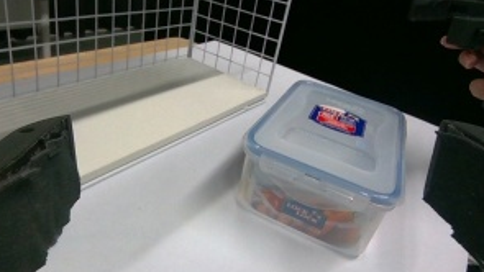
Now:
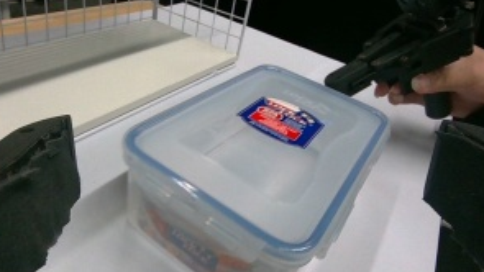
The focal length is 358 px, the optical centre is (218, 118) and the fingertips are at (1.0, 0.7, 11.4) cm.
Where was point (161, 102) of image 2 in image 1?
[198, 135]
